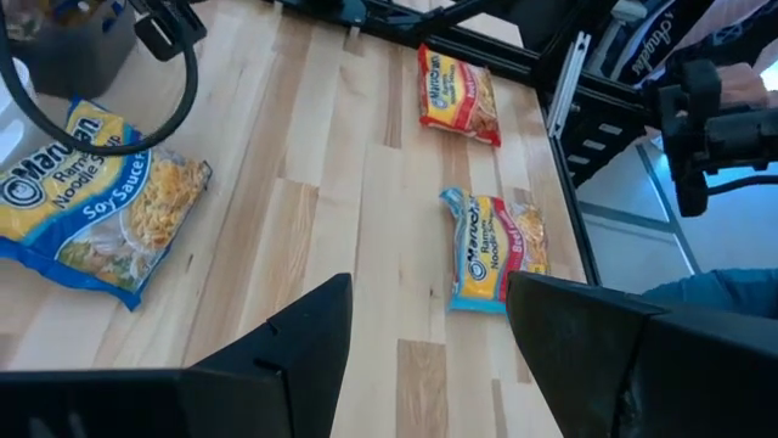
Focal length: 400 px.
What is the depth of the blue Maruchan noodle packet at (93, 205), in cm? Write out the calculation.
True size ≈ 9.5 cm
Opposite edges: (65, 285), (111, 157)
Apparent size = √((111 − 65)² + (285 − 157)²) = 136 px
Distance = focal length × true size / apparent size = 400 × 9.5 / 136 = 27.9 cm
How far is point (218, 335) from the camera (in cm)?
29.8
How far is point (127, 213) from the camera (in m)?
0.282
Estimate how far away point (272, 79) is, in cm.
47.1
